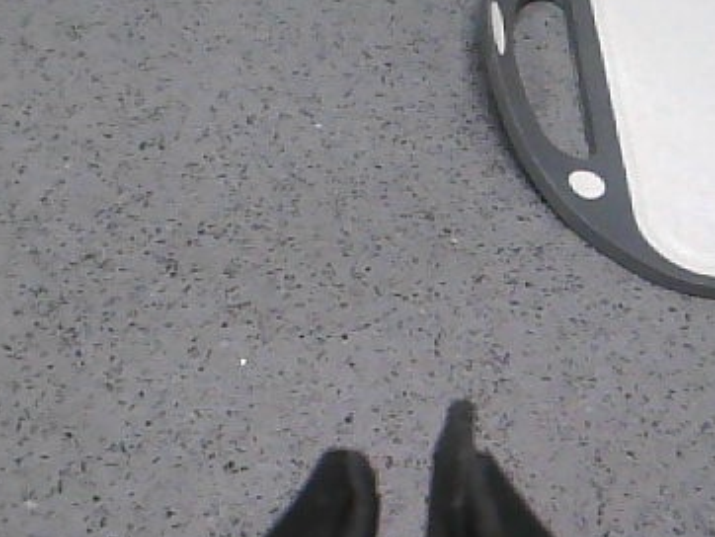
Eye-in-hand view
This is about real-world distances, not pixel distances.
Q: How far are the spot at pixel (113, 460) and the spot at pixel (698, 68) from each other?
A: 31.7 cm
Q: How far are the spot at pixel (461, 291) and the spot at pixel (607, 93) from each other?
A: 13.6 cm
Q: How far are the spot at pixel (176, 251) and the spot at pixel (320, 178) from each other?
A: 6.6 cm
